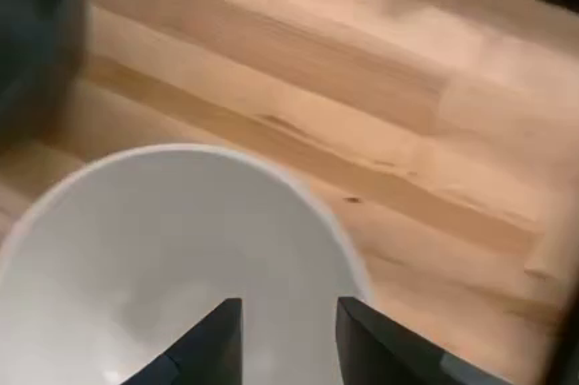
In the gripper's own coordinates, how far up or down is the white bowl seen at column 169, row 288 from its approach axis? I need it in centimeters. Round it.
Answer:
Shift 5 cm down.
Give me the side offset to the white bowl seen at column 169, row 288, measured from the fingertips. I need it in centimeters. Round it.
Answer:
Probably 6 cm left.
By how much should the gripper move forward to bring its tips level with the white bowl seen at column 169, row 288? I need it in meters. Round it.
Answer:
0.11 m along the approach axis.
